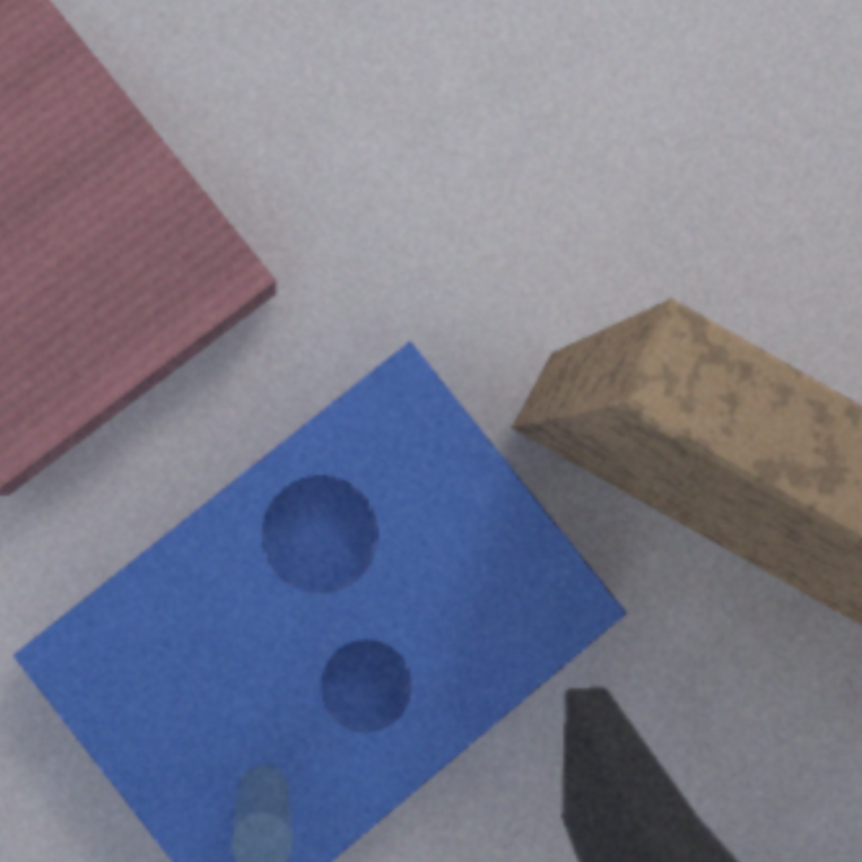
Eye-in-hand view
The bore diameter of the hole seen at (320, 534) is 18mm.
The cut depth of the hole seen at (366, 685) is 7mm.
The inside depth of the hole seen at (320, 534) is 8mm.
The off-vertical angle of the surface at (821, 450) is 90°.
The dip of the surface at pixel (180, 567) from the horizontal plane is 0°.
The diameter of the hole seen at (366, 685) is 14mm.
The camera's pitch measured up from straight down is 8°.
